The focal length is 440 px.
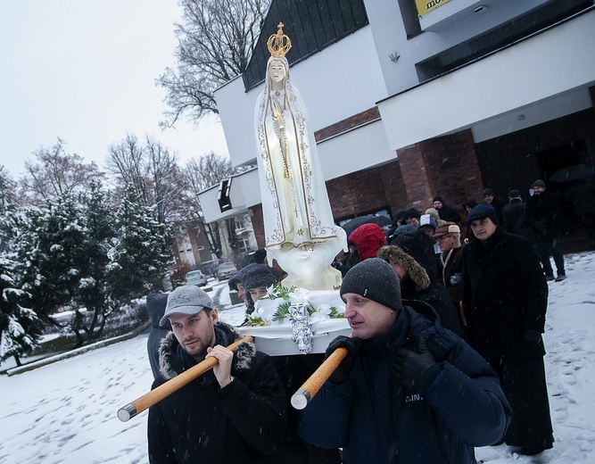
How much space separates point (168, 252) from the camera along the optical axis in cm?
2025

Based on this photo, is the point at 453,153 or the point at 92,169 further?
the point at 92,169

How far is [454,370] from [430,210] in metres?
5.99

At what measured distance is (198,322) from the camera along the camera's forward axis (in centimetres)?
219

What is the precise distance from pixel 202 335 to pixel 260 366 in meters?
0.33

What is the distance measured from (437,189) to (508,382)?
28.0 ft

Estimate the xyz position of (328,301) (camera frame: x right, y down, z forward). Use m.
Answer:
(0.24, 0.53, 3.38)

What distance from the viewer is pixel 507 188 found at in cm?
1151

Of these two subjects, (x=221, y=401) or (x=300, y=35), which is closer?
(x=221, y=401)

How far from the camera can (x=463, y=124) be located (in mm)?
9859

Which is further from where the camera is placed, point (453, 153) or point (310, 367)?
point (453, 153)

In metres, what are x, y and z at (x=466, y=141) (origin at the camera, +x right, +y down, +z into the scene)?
(4.41, -2.36, 11.48)

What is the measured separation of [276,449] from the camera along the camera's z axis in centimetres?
204

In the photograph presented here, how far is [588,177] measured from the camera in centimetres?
1012

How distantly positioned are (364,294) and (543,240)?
6.60 meters

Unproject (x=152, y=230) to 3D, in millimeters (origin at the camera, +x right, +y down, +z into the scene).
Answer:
(-6287, -58, 19188)

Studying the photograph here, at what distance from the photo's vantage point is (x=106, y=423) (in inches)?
237

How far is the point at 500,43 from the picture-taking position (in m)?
11.5

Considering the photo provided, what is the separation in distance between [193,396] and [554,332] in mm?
4706

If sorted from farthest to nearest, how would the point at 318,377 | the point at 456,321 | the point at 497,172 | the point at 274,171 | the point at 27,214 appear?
the point at 27,214 > the point at 497,172 > the point at 274,171 > the point at 456,321 > the point at 318,377

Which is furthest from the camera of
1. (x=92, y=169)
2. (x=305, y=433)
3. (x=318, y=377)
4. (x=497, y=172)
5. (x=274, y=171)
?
(x=92, y=169)

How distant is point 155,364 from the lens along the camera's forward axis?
11.3 ft

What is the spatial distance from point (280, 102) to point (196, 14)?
68.8 feet
